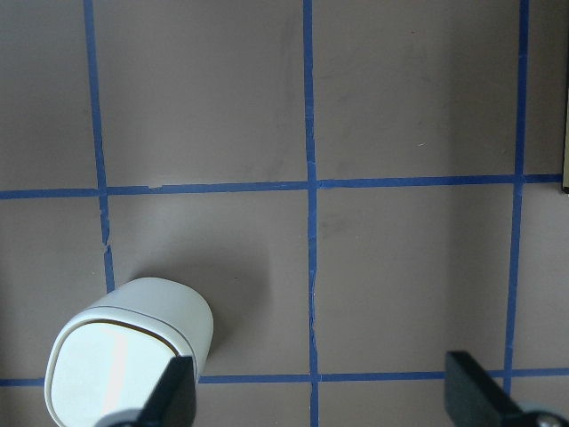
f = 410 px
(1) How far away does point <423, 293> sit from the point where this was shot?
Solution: 19.2 inches.
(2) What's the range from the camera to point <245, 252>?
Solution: 19.1 inches.
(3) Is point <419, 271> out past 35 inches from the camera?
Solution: No.
